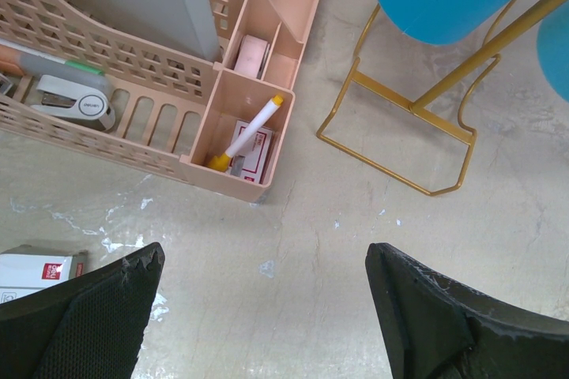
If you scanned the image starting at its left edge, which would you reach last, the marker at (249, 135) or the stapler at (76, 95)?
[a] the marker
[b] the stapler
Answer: [a] the marker
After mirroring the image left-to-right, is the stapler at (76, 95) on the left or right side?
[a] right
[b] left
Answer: [a] right
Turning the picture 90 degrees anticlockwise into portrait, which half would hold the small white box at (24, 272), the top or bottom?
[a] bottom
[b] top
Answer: [a] bottom
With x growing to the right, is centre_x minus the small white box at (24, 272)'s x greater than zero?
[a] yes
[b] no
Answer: [a] yes
